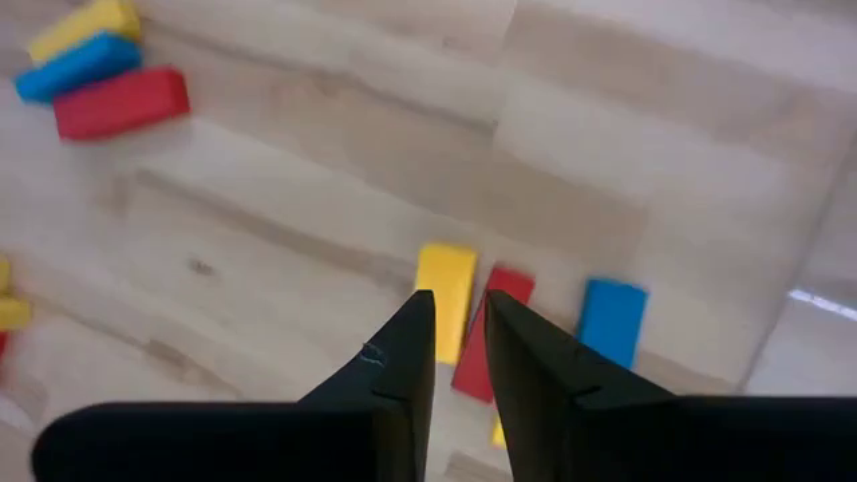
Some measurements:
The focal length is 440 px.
<question>Moving rightward in the image from the yellow block near (447, 261), is the gripper heading away from or toward the blue block near (105, 55)?</question>
<answer>away from</answer>
<question>If a cloth were dragged sideways across the view toward the right, which would be the final one it met, the yellow block near (447, 261) or the blue block near (105, 55)?</question>
<answer>the yellow block</answer>
